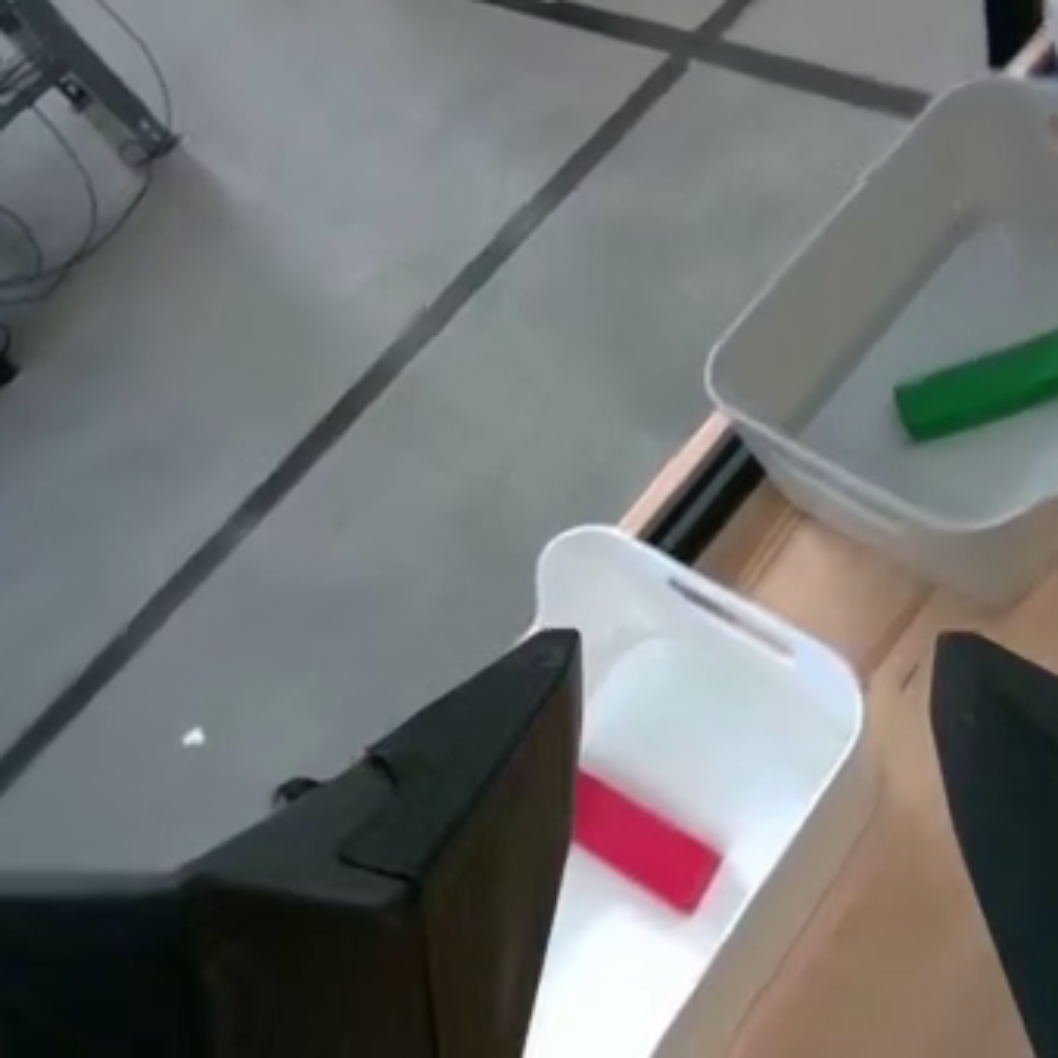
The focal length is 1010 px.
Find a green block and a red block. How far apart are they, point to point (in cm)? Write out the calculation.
Green block: pixel (987, 384), depth ≈ 42.2 cm
Red block: pixel (645, 847), depth ≈ 37.4 cm
Difference in the image plane ≈ 22.7 cm
Depth difference = 42.2 − 37.4 = 4.8 cm
Straight-line distance = √(difference in the image plane² + depth difference²) = √(22.7² + 4.8²) = 23.2 cm
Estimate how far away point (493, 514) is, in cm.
164.9
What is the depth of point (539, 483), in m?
1.65
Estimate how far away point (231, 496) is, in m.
1.90
